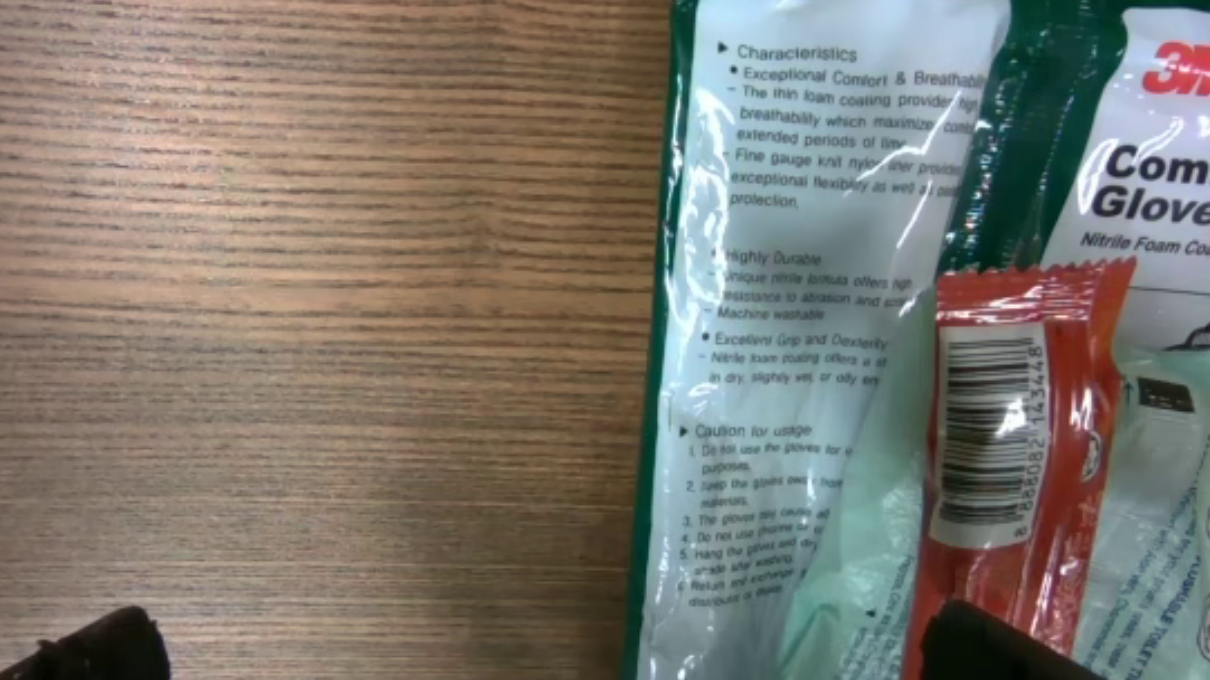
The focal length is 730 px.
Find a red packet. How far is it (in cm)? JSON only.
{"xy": [1027, 379], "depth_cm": 10.0}
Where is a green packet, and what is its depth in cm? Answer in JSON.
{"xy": [1157, 636], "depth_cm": 12.6}
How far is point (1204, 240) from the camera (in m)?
0.132
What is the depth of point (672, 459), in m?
0.140
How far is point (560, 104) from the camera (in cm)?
13.7
